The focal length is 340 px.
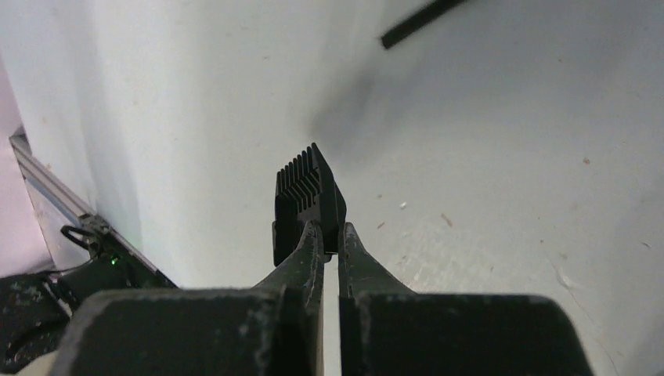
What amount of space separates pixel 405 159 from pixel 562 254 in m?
0.077

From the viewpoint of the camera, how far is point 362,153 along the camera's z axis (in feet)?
0.575

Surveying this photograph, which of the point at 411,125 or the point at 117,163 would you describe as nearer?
the point at 411,125

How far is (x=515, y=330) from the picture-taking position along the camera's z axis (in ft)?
0.104

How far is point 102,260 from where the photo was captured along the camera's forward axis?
15.67 inches

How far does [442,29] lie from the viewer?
0.133m

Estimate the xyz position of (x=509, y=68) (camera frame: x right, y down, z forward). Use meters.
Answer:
(0.066, -0.045, 0.126)

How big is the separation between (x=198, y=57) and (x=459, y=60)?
0.165 metres

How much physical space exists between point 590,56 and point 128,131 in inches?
13.21

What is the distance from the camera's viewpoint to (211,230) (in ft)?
0.947

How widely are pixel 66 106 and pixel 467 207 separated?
16.52 inches

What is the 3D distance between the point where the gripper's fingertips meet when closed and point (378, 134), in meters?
0.052

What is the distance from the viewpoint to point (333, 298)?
6.8 centimetres

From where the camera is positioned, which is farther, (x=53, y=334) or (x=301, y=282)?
(x=53, y=334)

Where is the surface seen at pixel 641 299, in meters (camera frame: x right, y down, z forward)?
(0.119, 0.043, 0.130)

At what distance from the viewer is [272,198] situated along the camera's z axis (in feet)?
0.750

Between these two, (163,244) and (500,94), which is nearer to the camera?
(500,94)

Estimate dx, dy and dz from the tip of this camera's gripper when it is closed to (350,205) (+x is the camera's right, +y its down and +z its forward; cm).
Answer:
(0.9, -0.8, 4.4)

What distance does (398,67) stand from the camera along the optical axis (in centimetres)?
14.9

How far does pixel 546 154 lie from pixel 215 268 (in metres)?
0.277

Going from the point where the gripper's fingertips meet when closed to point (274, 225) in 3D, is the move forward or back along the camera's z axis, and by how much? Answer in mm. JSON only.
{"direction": "forward", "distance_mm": 22}

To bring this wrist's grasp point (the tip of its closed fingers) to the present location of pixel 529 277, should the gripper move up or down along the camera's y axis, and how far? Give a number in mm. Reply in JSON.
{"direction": "down", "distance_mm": 23}

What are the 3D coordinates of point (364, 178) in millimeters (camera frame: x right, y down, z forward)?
(16, -6, 181)

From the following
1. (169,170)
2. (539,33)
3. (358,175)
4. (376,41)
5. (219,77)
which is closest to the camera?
(539,33)

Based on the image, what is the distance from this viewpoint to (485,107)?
0.135m

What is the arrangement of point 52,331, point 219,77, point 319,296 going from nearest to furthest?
point 319,296 < point 219,77 < point 52,331

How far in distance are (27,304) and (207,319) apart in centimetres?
42.7
